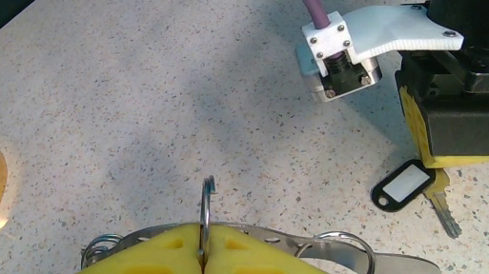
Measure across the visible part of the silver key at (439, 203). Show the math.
True size ~ 3.7 cm
Edge pixels: (434, 180), (448, 235)
Size in the image = sqrt((448 - 434)**2 + (235 - 180)**2) = 57 px
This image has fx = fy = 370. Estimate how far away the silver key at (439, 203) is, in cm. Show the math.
Depth = focal length * true size / size in the image = 370 * 3.7 / 57 = 24.0 cm
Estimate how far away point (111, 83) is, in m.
0.412
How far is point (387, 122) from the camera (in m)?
0.293
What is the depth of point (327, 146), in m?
0.293
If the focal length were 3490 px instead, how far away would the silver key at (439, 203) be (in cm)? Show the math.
Depth = focal length * true size / size in the image = 3490 * 3.7 / 57 = 226.5 cm
